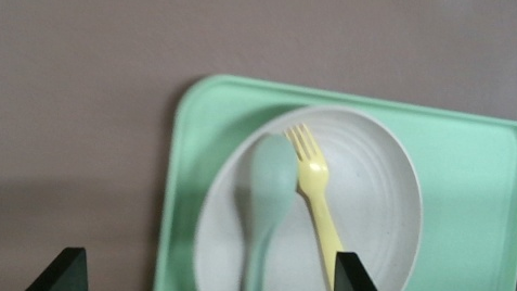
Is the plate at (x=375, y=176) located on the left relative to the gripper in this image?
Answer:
No
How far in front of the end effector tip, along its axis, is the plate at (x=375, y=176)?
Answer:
16.7 centimeters
